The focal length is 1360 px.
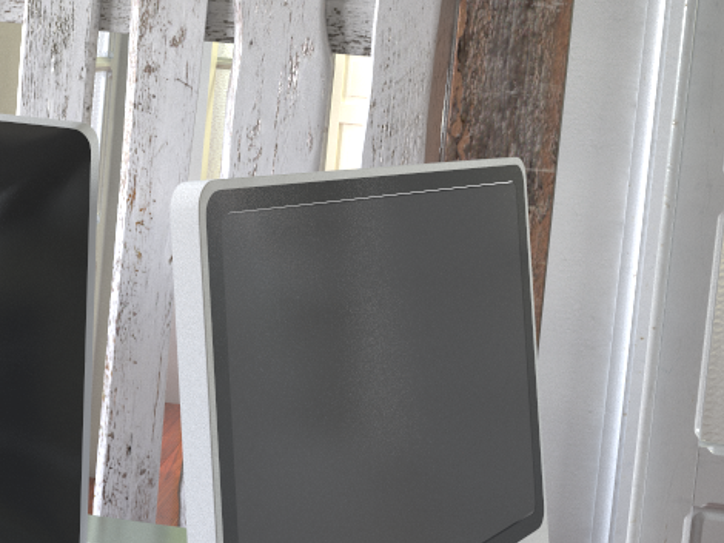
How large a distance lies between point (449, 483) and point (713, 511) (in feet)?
4.42

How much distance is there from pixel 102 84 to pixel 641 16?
1882 millimetres

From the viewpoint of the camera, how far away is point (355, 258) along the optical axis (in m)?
0.98

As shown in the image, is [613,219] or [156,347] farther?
[156,347]

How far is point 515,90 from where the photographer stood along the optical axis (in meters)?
2.18

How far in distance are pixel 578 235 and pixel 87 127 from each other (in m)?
1.21

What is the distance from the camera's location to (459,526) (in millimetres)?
1117

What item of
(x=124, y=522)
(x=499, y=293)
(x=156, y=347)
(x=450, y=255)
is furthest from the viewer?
(x=156, y=347)

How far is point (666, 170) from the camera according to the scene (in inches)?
85.1

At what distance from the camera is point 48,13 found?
2286mm

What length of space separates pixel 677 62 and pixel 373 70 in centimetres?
49

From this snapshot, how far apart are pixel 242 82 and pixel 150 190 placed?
0.24 meters

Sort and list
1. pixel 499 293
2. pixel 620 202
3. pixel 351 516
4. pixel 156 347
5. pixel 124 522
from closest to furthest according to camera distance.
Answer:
pixel 351 516 < pixel 499 293 < pixel 124 522 < pixel 620 202 < pixel 156 347

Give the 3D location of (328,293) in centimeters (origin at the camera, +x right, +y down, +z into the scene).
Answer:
(-2, 1, 95)

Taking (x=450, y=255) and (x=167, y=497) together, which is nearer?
(x=450, y=255)

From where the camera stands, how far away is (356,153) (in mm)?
5771

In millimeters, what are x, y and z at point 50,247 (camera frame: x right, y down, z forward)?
(-266, -20, 1165)

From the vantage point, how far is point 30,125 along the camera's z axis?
1138mm

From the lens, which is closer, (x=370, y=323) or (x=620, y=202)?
(x=370, y=323)

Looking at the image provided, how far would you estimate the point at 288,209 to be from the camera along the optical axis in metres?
0.91

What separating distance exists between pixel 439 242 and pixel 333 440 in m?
0.21

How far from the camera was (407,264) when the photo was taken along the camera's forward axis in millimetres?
1047

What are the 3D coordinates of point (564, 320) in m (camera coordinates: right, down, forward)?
(0.33, 0.08, 2.24)
